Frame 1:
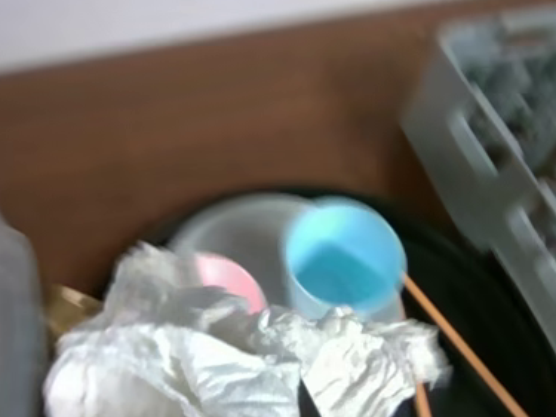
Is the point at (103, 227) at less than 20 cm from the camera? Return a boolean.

false

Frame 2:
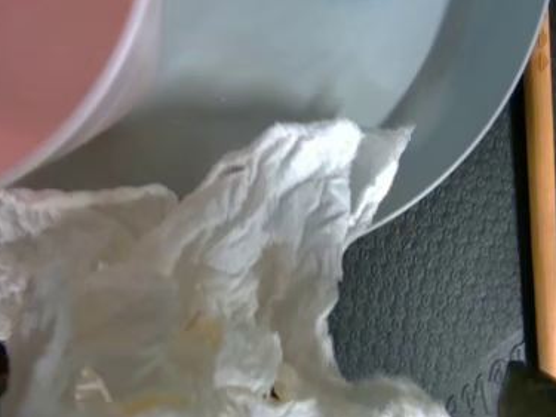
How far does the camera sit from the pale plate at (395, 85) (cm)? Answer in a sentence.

The camera is separated from the pale plate at (395, 85) by 15.0 cm.

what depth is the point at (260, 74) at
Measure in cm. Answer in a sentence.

The distance between the camera and the point at (260, 74) comes out to 14.5 cm.

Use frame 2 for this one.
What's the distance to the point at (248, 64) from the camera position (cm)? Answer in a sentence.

By my estimate, the point at (248, 64) is 14.5 cm from the camera.

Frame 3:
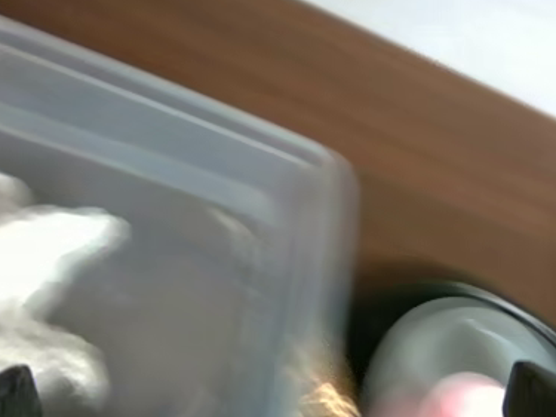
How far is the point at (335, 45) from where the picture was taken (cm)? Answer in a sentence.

The point at (335, 45) appears at a camera distance of 44.8 cm.

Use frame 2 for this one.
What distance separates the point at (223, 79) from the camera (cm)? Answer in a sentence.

Along the camera's viewing axis, the point at (223, 79) is 14.4 cm out.

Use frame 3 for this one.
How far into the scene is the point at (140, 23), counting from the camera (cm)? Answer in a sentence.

The point at (140, 23) appears at a camera distance of 38.3 cm.

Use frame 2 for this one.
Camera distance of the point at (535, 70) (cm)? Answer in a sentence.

The picture puts the point at (535, 70) at a depth of 15.5 cm.

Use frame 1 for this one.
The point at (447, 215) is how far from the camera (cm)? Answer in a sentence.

From the lens, the point at (447, 215) is about 42.4 cm away.

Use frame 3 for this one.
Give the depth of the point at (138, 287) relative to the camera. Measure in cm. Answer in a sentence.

The depth at the point at (138, 287) is 30.8 cm.

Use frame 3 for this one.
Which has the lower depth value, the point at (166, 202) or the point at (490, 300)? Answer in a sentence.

For the point at (166, 202) versus the point at (490, 300), closer to the camera is the point at (166, 202).

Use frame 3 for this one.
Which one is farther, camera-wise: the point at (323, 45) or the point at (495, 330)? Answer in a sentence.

Depth comparison of the point at (323, 45) and the point at (495, 330): the farther is the point at (323, 45).

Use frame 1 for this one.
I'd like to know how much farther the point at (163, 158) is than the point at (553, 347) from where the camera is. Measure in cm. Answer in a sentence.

The point at (163, 158) is more remote from the camera than the point at (553, 347) by 10.5 cm.

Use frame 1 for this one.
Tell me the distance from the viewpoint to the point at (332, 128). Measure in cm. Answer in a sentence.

The distance between the lens and the point at (332, 128) is 46.9 cm.

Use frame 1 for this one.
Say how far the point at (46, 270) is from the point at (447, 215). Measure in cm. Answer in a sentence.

The 3D distance between the point at (46, 270) and the point at (447, 215) comes to 33.8 cm.

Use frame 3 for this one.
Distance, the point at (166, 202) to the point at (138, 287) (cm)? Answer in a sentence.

The vector from the point at (166, 202) to the point at (138, 287) has a length of 6.2 cm.

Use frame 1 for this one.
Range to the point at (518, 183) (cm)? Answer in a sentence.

The point at (518, 183) sits 34.3 cm from the camera.

